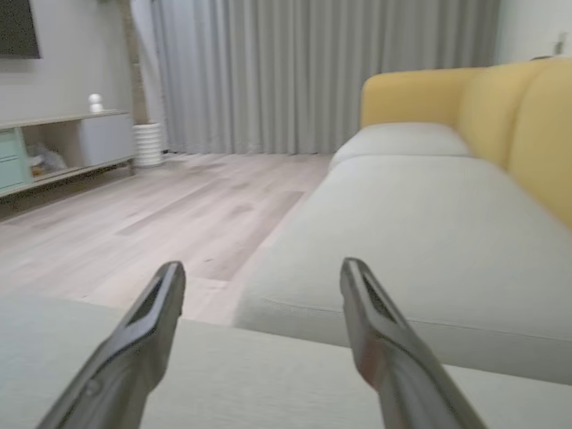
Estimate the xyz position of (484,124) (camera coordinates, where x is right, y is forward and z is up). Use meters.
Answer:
(0.840, 1.726, 0.378)

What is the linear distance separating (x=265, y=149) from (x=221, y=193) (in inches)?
59.92

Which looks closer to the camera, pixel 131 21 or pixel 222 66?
pixel 131 21

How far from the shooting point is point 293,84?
142.85 inches

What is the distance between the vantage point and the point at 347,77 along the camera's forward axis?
350.5 cm

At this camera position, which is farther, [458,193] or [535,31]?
[535,31]

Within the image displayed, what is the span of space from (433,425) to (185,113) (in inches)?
163.31

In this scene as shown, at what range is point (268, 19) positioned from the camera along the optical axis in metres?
3.507

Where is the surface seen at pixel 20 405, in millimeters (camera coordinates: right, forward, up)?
(-219, 290, -157)

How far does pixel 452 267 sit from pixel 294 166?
269.9cm

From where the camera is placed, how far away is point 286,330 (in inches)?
20.46

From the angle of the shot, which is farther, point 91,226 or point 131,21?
point 131,21

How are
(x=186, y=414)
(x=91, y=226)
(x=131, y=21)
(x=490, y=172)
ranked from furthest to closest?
(x=131, y=21) > (x=91, y=226) > (x=490, y=172) > (x=186, y=414)

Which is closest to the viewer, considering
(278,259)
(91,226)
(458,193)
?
(278,259)

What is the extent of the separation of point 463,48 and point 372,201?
2.967 metres

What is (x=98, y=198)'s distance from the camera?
240.4cm

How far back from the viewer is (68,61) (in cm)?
276.9

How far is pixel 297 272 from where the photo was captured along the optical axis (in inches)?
23.02

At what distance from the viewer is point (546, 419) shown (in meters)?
0.288

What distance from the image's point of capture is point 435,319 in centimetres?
48.6

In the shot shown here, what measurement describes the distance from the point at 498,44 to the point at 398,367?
362.8 cm

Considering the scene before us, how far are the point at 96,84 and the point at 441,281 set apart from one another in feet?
10.666

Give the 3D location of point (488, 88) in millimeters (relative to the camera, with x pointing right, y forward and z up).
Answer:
(873, 1765, 541)
